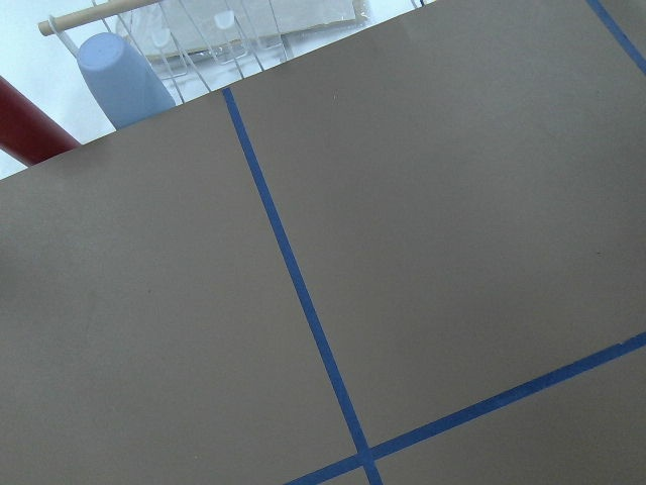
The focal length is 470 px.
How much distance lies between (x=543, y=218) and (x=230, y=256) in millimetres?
297

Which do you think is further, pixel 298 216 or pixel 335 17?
pixel 335 17

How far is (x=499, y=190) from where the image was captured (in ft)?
1.469

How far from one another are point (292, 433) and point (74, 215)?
31.6cm

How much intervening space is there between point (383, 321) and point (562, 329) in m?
0.153

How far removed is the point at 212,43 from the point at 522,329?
51.1 centimetres

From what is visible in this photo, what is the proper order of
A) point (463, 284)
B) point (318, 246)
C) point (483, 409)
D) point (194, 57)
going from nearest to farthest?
point (483, 409)
point (463, 284)
point (318, 246)
point (194, 57)

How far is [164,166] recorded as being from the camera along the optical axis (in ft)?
1.633

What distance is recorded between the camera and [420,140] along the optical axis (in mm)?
474

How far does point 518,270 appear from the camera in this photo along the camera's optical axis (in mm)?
422

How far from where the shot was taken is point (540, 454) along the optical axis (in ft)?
1.234

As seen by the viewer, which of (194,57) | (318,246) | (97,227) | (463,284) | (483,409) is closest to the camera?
(483,409)

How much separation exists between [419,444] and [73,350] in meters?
0.330

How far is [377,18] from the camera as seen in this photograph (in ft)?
2.114

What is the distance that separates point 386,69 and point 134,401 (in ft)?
1.361

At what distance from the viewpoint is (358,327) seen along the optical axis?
423 millimetres

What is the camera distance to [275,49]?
635 millimetres

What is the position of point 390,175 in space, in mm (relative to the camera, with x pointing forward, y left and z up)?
(465, -66, 69)

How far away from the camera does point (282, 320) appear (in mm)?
433

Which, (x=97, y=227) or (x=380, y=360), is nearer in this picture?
(x=380, y=360)

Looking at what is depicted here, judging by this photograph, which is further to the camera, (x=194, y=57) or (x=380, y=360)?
(x=194, y=57)

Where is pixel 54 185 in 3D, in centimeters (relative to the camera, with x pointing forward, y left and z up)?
(50.6, 29.1, 6.5)

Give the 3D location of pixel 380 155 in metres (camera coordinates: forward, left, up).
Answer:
(0.474, -0.057, 0.091)
